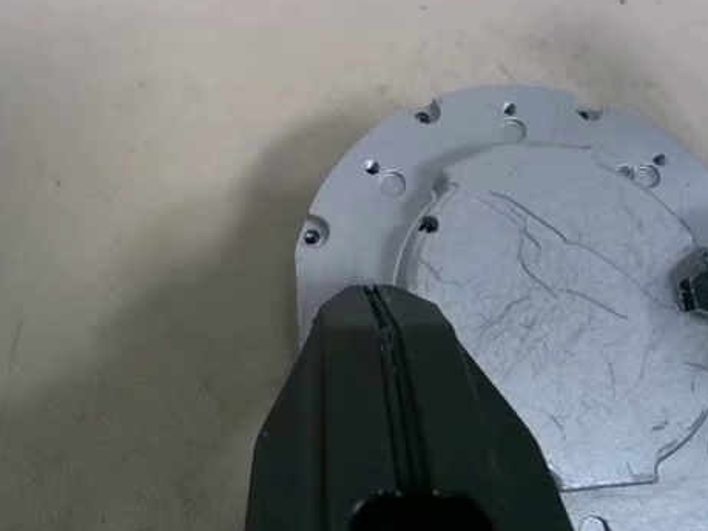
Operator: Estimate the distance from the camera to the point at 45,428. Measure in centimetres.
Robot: 10.1 cm
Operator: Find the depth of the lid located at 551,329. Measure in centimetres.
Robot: 10.5 cm
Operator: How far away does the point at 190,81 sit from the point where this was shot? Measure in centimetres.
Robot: 13.8 cm
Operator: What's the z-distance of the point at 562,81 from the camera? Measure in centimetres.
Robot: 18.1 cm
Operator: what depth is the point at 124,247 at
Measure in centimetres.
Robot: 11.7 cm
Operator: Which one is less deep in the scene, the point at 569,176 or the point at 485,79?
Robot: The point at 569,176
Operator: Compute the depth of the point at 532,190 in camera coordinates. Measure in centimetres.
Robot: 11.5 cm
